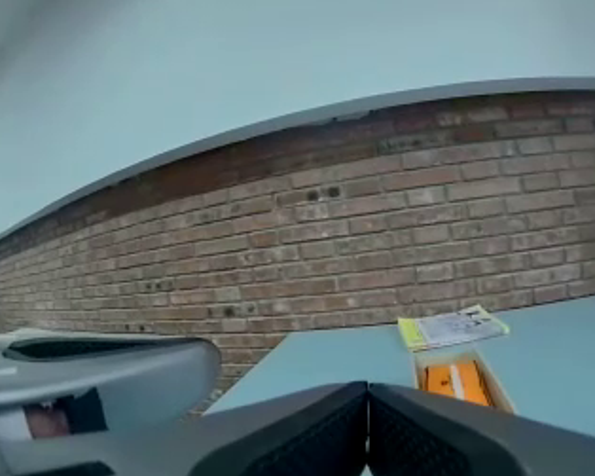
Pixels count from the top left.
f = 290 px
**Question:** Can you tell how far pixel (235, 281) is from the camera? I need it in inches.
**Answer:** 41.1

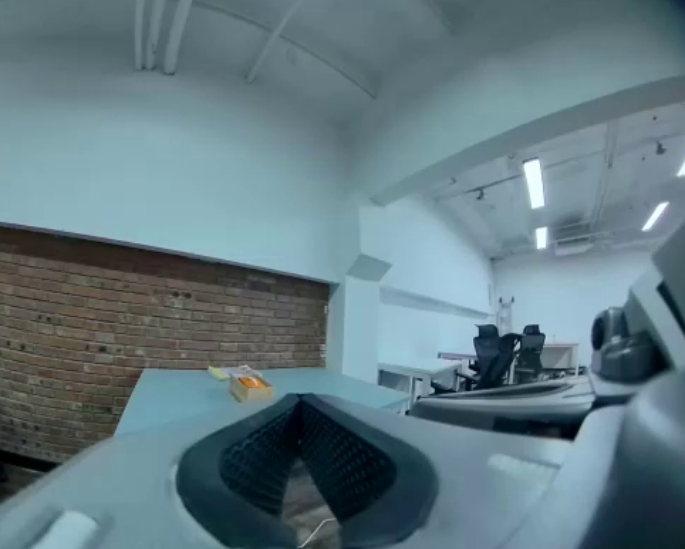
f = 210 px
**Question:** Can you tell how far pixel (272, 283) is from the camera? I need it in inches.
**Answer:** 56.6

